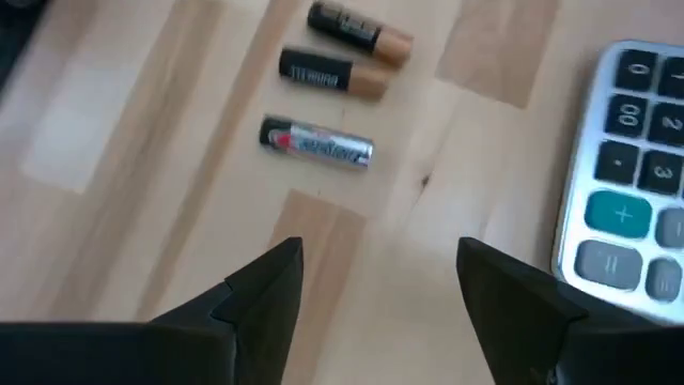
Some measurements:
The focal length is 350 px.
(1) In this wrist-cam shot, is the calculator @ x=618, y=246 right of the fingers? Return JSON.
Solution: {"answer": true}
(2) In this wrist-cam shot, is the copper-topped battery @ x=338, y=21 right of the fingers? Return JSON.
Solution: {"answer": false}
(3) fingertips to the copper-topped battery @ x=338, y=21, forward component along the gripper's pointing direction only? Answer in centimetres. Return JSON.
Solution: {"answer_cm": 7.8}
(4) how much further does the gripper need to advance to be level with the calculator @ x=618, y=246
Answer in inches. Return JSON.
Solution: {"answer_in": 1.1}
